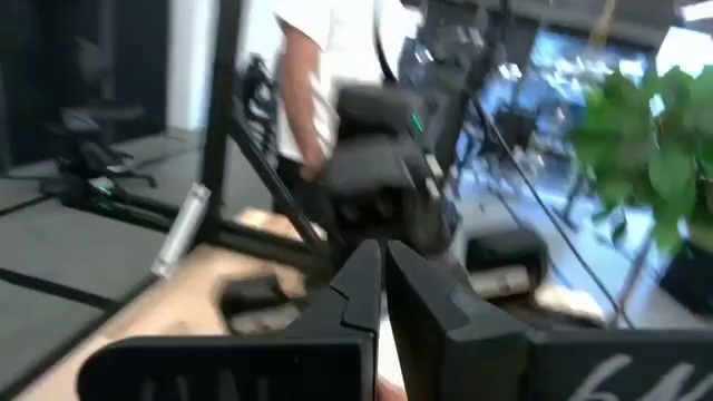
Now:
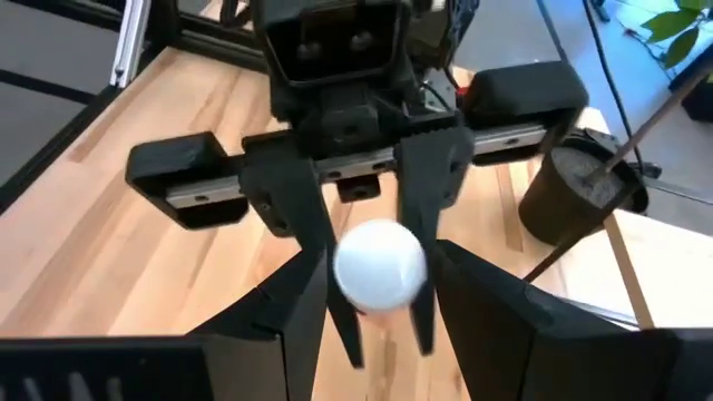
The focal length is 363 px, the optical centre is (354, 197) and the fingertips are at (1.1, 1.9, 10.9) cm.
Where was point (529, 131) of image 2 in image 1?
[516, 277]
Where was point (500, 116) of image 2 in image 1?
[489, 261]
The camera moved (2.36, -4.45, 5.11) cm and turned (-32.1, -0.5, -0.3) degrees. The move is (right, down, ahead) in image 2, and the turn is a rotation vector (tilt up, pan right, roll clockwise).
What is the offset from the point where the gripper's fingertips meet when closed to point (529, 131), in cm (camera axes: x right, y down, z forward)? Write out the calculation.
In image 1: (516, 277)
Lens distortion: small
With the camera's turn undone = (516, 277) rotated by (32.1, 0.5, 0.3) degrees = (526, 68)
Disparity in y = 68 - 131 = -63 px
Pixels from centre = 68 - 197 = -129 px
Depth = (focal length × move down - pixels from centre × move ahead) / disparity = (363 × (-4.45) - (-129) × 5.11) / (-63) = (-1615.35 - (-659.19)) / (-63) = -956.16 / (-63) = 15.2 cm
Right of the camera = (x - centre x) × depth / focal length = (529 - 354) × 15.2 / 363 = 7.3 cm
Down from the camera = (y - centre y) × depth / focal length = (131 - 197) × 15.2 / 363 = -2.8 cm
Offset = (right, down, depth) - fingertips = (7.3, -2.8, 15.2) - (1.1, 1.9, 10.9) = (6.2, -4.7, 4.3) cm
Between the fingers? no
